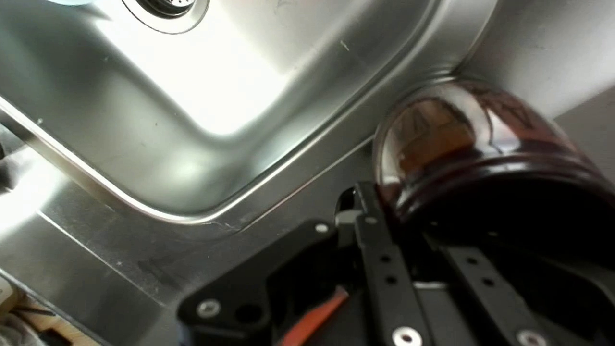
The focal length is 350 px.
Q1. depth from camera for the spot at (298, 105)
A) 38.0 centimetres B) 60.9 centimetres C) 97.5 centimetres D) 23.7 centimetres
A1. A) 38.0 centimetres

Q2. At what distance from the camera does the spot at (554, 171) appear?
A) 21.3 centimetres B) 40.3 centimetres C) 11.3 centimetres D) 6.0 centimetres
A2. C) 11.3 centimetres

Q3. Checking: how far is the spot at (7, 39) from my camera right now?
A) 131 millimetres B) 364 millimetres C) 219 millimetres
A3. B) 364 millimetres

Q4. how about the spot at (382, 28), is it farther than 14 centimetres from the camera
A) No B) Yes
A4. B) Yes

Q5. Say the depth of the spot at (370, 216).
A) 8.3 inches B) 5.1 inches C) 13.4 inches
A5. B) 5.1 inches

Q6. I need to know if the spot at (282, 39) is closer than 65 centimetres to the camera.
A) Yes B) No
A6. A) Yes

